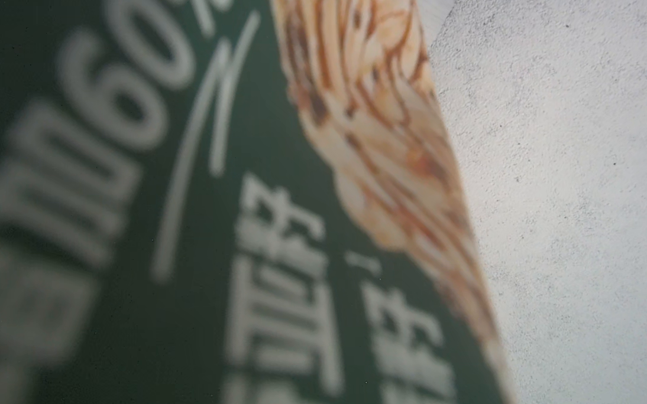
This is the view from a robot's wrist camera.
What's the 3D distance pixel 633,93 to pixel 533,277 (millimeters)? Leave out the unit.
231
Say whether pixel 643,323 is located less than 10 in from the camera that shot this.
No
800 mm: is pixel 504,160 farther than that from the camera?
No
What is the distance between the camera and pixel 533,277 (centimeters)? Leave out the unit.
53.9
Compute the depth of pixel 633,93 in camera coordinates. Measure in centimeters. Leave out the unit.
43.6
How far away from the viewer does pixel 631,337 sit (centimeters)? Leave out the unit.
56.0
